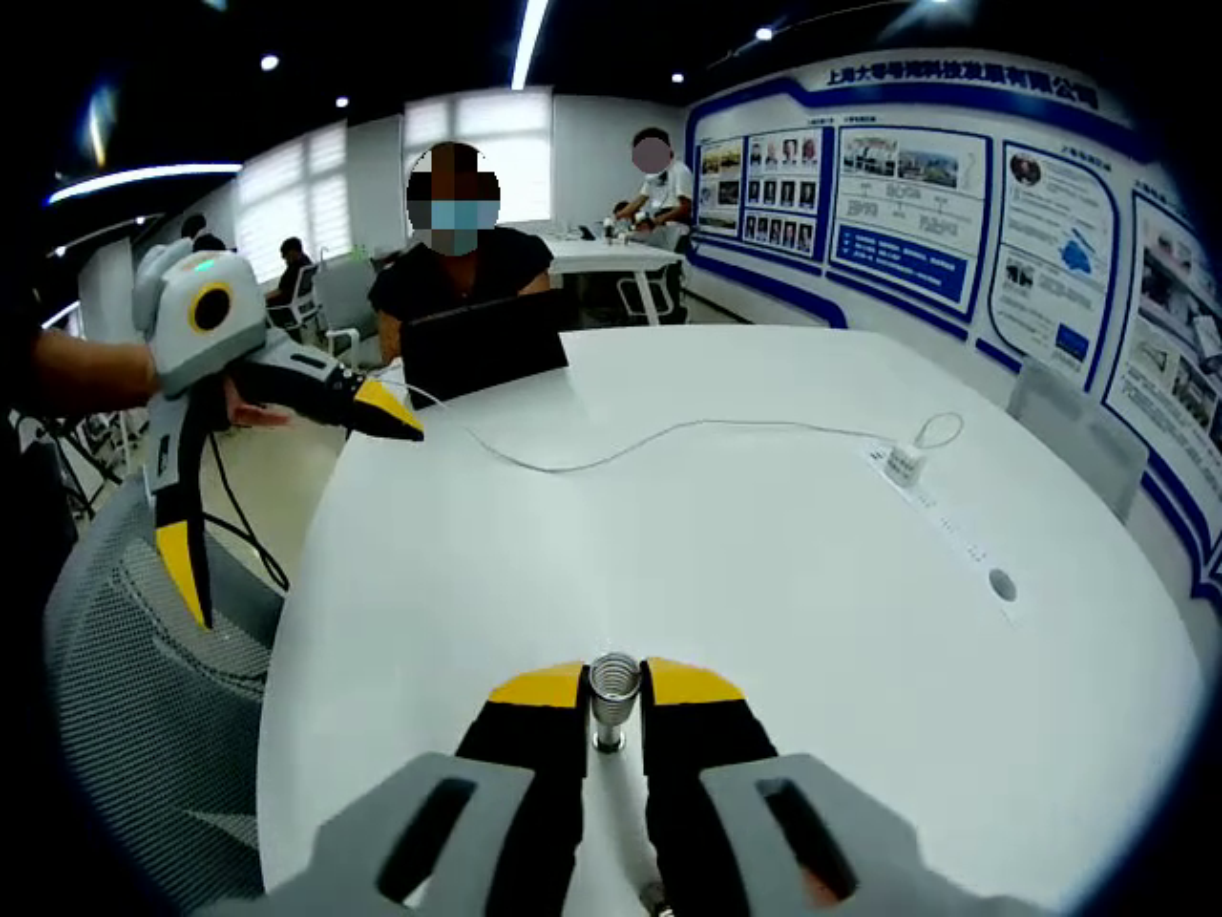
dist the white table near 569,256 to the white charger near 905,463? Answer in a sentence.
I'd say 188.1cm.
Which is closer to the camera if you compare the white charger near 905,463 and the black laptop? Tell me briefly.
Closer: the white charger
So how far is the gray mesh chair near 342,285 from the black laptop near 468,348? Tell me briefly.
Best guess: 213.2cm.
